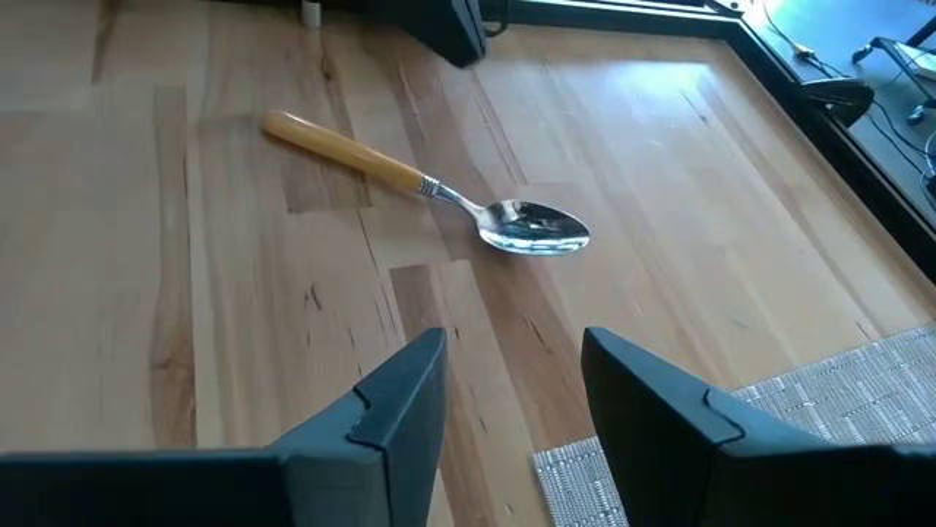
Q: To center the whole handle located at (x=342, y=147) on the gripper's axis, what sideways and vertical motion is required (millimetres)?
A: 83 millimetres to the left, then 25 millimetres up
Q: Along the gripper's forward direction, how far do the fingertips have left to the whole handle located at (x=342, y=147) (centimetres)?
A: 17.1 centimetres
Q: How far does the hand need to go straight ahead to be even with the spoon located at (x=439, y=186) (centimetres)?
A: 16.8 centimetres
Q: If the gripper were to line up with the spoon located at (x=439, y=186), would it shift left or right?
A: left
